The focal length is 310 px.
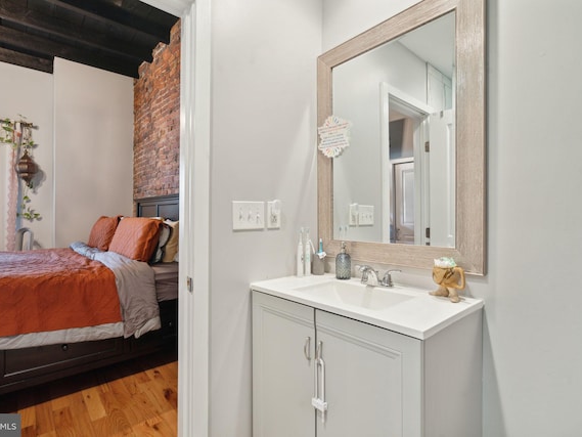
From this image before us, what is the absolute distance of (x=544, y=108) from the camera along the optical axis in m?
1.01

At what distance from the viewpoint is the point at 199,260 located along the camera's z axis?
3.96 feet

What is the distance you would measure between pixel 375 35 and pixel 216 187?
3.31 ft

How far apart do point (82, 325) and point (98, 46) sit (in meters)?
3.33

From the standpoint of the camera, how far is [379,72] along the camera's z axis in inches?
57.5

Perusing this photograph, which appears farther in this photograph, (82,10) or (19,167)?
(19,167)

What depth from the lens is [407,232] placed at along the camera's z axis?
4.44ft

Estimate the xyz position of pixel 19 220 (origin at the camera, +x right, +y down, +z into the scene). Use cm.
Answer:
(-339, 3, 367)

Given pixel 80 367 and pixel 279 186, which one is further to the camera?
pixel 80 367

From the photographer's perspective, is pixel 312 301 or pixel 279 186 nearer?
pixel 312 301

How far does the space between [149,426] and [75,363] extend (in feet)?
2.39

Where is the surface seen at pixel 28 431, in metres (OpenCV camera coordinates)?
(-1.41, 1.14, 1.57)

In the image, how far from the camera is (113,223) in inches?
129

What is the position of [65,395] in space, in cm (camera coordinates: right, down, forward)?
(-147, 116, 193)

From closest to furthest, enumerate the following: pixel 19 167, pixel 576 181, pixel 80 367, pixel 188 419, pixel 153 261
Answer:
pixel 576 181 → pixel 188 419 → pixel 80 367 → pixel 153 261 → pixel 19 167

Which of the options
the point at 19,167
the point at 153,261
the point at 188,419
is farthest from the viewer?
the point at 19,167

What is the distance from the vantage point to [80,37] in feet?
11.0

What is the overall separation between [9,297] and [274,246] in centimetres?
159

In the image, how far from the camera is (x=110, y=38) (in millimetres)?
3554

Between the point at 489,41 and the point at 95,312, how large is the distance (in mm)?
2473

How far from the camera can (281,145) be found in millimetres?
1489

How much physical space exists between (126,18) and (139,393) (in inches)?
139

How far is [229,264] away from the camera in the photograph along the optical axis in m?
1.29
